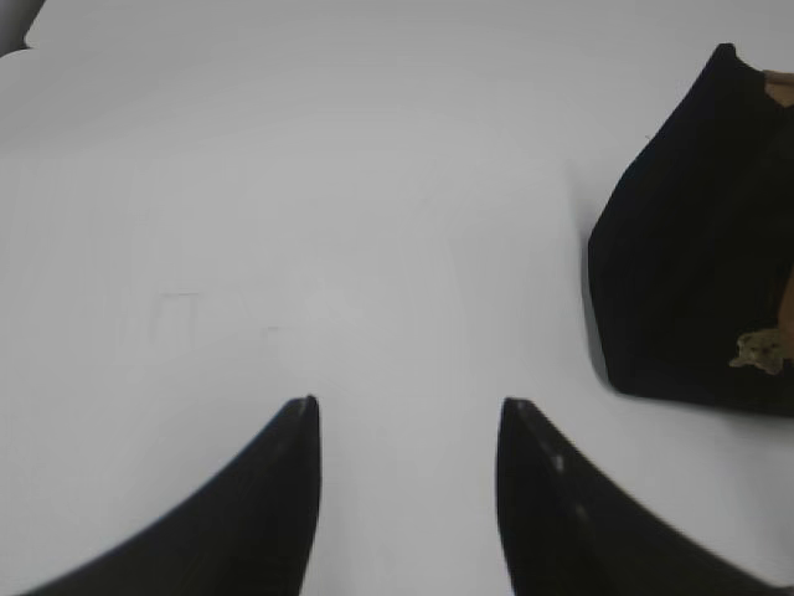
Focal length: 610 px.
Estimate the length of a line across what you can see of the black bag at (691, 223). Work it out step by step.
Real size ~ 20.0 cm
Opposite edges: (691, 90), (691, 401)
Size in pixels = 401 - 90 = 311 px
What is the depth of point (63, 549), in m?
0.338
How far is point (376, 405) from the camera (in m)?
0.406
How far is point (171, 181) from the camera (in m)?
0.547
